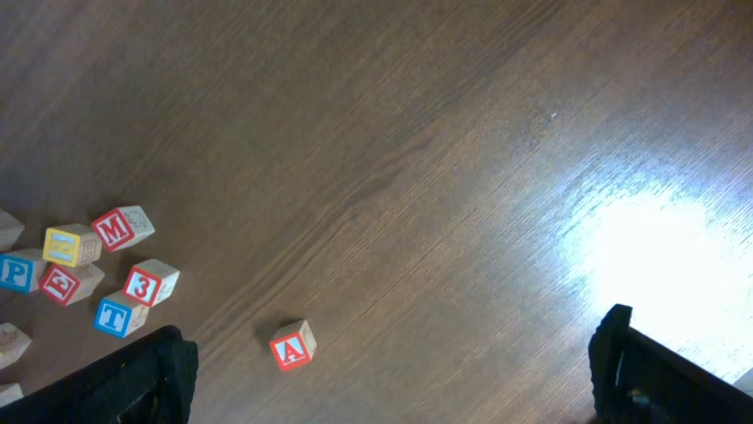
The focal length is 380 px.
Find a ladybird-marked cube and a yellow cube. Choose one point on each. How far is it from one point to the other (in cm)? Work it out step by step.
Ladybird-marked cube: at (294, 343), depth ≈ 34.6 cm
Yellow cube: at (72, 240), depth ≈ 34.1 cm
Gap in the image plane ≈ 22.1 cm
Depth gap = 34.6 − 34.1 = 0.5 cm
Distance = √(gap in the image plane² + depth gap²) = √(22.1² + 0.5²) = 22.1 cm
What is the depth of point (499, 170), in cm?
35.5
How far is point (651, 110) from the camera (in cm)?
34.6
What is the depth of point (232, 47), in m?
0.35
